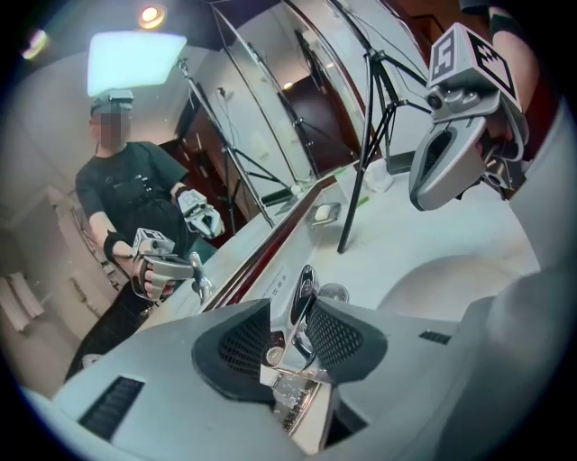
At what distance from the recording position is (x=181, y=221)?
0.578 metres

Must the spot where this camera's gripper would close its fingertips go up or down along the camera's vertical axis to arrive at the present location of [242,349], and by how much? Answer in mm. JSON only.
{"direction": "down", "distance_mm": 24}

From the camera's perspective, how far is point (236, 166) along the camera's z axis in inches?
19.32

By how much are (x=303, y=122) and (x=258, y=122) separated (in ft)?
0.968

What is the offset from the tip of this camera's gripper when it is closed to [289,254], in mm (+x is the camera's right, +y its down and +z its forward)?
(0, 2, 176)

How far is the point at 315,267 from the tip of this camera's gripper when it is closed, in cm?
21.5

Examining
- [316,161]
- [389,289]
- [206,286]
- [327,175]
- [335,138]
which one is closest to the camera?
[389,289]

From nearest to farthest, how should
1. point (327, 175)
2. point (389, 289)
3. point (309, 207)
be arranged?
point (389, 289) → point (309, 207) → point (327, 175)

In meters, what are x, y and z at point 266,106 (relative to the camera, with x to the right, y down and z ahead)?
(-0.113, -0.702, 0.618)

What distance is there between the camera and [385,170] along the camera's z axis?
0.477 meters

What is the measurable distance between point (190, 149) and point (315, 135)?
1533 millimetres

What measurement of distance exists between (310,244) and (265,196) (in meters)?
0.730

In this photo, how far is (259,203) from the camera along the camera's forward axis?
1.480ft

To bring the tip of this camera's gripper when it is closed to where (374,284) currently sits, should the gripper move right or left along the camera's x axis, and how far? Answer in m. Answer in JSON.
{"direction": "right", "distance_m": 0.152}

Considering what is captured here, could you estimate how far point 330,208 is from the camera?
34.6 cm

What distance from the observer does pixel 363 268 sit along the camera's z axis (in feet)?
0.812

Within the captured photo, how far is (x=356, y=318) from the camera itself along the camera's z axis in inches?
2.64

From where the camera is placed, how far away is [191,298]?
0.419 metres

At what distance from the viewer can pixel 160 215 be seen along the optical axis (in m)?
0.489

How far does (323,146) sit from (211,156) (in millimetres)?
1327

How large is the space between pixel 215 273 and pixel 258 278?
40.5 centimetres

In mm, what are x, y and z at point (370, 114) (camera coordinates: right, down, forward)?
(180, -245, 211)

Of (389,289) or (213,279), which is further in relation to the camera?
(213,279)

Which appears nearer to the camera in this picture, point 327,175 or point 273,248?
point 273,248

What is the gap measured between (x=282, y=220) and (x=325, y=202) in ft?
0.784

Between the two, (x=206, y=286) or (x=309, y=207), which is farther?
(x=309, y=207)

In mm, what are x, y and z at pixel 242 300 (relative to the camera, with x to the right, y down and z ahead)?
(-65, 108, 184)
